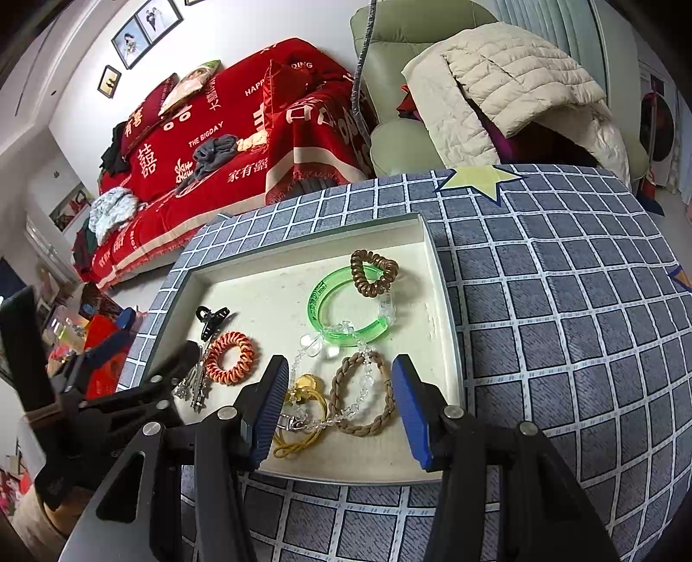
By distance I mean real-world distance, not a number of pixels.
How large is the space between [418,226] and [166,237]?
54.63 inches

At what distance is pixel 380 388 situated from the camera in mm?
174

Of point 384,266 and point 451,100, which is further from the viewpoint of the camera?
point 451,100

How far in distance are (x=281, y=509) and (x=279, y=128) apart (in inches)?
36.04

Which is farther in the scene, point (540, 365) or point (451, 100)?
point (451, 100)

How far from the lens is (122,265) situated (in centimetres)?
141.2

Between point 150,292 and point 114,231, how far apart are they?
72.2 cm

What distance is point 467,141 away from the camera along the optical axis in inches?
16.67

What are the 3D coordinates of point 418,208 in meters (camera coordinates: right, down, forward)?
(0.091, -0.100, 0.283)

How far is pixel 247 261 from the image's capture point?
28.9 centimetres

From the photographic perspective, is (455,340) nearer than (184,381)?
Yes

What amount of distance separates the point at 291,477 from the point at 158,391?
0.092 m

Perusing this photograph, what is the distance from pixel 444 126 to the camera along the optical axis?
1.505ft

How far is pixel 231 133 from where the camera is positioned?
1248 mm

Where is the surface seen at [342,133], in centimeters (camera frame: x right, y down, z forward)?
(1.3, -53.2, 76.1)

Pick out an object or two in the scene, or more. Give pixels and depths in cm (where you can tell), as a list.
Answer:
- green bangle [341,307]
- table cover [562,324]: 14.9 cm
- braided tan bracelet [363,404]
- orange coil hair tie [231,357]
- brown coil tie [374,270]
- yellow star [480,180]: 27.9 cm

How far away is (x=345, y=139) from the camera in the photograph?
765mm

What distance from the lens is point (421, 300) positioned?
8.19 inches
